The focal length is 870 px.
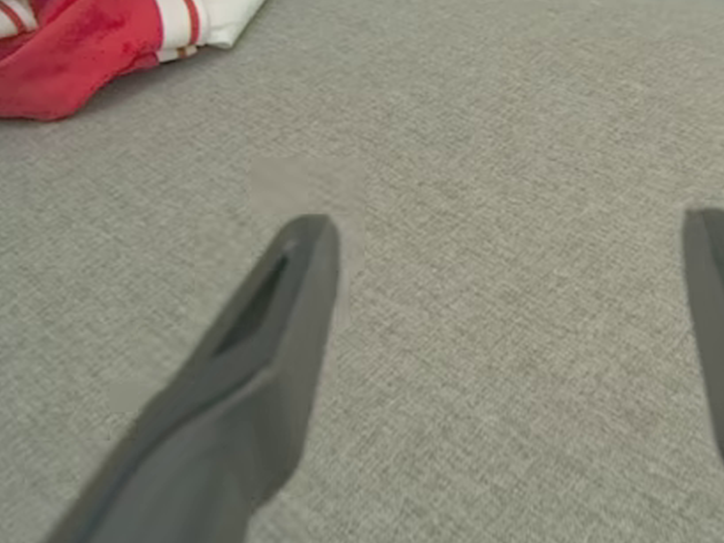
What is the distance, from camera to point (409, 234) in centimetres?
26.4

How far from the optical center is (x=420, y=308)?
241 millimetres

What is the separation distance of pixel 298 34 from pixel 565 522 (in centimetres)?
25.2

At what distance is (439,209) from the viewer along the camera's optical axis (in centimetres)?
27.2

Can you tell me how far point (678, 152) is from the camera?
28.1 centimetres

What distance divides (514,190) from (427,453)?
10.0 cm

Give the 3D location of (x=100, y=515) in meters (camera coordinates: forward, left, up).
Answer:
(0.072, 0.020, -0.018)

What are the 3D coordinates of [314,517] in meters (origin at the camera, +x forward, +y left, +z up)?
(0.202, 0.009, -0.053)

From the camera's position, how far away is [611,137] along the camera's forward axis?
0.955 ft

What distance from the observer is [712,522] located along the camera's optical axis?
184mm

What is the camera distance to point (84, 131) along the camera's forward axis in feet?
1.09

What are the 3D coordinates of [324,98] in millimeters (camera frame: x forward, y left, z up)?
(330, 13, 66)

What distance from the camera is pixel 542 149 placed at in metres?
0.29

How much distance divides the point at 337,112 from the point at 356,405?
0.14 meters

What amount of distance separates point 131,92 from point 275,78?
5.5 centimetres

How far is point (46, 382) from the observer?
244 mm

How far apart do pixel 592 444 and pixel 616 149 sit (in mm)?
120
